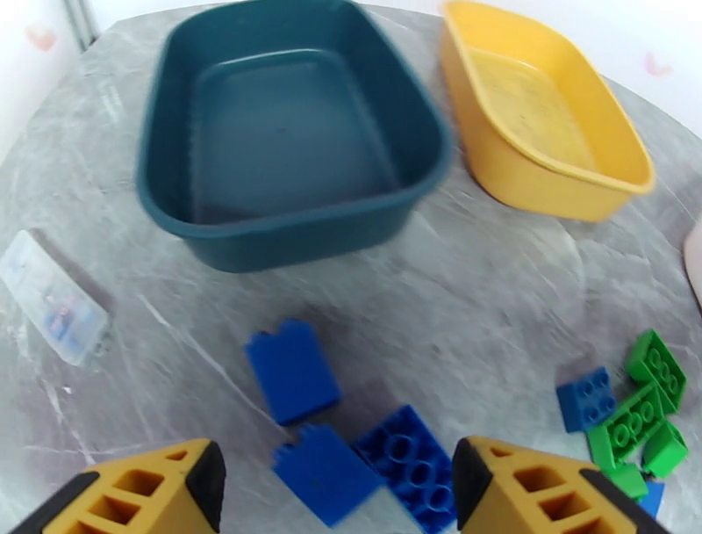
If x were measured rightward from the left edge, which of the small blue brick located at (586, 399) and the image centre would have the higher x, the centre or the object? the object
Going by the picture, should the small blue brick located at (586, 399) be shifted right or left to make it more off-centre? right
